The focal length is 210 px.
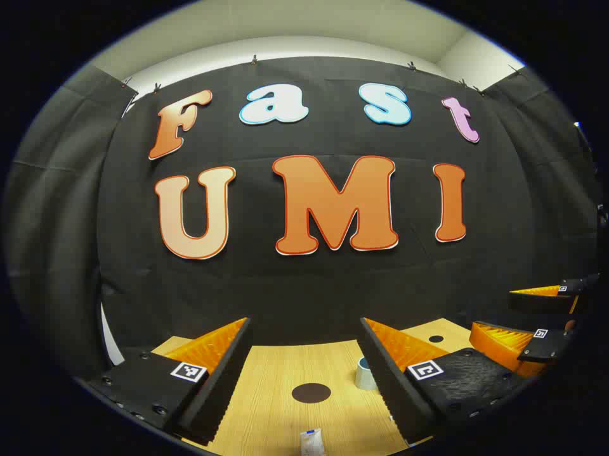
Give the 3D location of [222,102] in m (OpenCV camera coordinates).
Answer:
(-0.322, -0.570, 0.612)

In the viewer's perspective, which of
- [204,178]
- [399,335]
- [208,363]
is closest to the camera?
[208,363]

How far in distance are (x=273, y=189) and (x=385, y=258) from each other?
0.431m

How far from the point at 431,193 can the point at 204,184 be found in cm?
77.8

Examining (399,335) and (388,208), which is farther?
(388,208)

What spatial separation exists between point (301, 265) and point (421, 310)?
499 mm

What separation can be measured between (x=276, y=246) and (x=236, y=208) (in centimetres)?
18.1

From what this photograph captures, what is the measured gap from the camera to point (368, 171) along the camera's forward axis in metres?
0.603

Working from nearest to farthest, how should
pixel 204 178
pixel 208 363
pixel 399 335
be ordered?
pixel 208 363 → pixel 399 335 → pixel 204 178

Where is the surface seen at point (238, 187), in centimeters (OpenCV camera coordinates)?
(-20.4, -14.5, 59.7)

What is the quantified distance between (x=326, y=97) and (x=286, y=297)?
82.4 centimetres

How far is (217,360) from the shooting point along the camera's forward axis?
0.078 m

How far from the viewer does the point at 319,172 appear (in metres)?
0.596

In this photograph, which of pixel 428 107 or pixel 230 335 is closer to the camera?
pixel 230 335

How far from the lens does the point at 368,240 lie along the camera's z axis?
0.598 meters

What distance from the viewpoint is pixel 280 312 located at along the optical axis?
0.595 m

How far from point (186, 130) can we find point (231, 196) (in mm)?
401

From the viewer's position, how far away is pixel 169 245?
58.7 centimetres

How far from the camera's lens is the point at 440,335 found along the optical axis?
0.492 meters

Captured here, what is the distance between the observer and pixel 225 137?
0.606 metres

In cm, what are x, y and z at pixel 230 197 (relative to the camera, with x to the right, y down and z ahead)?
(-22.9, -10.7, 59.6)

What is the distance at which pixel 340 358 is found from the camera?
535mm
